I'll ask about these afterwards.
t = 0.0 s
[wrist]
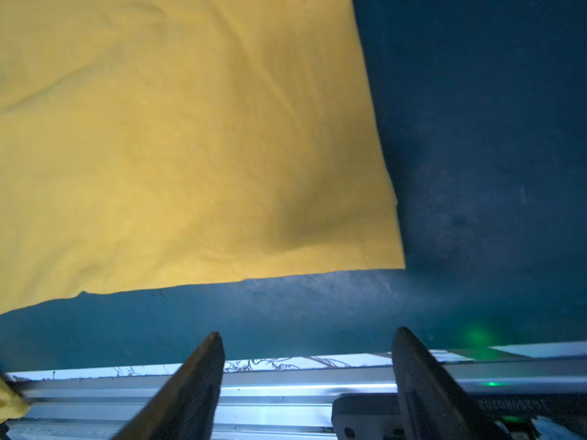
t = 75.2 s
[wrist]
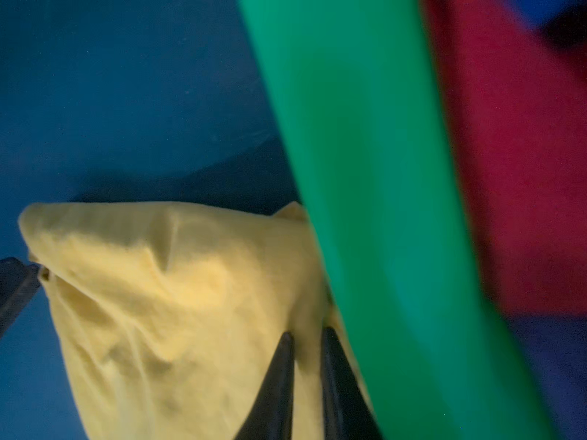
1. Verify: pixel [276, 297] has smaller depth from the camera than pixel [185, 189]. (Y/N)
Y
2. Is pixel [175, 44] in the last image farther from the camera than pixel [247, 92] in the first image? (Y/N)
Y
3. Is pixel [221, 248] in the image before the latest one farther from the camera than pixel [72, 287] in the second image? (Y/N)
N
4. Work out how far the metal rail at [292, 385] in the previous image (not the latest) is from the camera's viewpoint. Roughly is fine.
Roughly 17 centimetres
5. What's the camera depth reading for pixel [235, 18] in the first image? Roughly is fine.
Roughly 9 centimetres
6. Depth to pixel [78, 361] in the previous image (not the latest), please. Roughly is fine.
Roughly 22 centimetres
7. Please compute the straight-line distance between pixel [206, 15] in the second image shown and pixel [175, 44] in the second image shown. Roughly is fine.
Roughly 2 centimetres
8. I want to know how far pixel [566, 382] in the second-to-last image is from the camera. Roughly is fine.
Roughly 12 centimetres
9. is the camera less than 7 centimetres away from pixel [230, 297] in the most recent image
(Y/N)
N
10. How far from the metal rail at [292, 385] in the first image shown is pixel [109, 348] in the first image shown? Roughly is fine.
Roughly 14 centimetres
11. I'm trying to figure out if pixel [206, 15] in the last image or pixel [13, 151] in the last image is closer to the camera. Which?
Pixel [206, 15] in the last image
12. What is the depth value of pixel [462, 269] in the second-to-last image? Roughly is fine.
Roughly 11 centimetres
